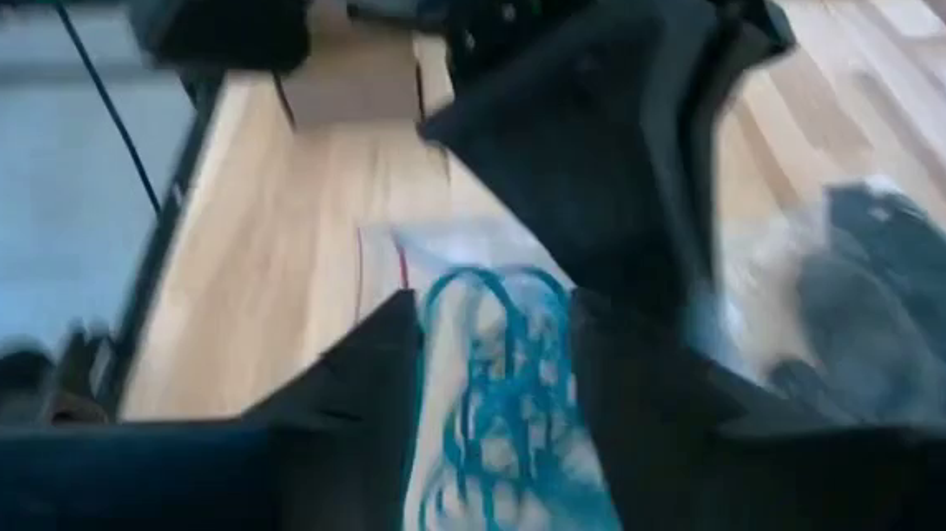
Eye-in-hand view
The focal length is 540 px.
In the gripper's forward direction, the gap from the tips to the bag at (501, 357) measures 6.0 inches.
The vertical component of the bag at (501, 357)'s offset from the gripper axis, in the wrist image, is 4.3 inches down.
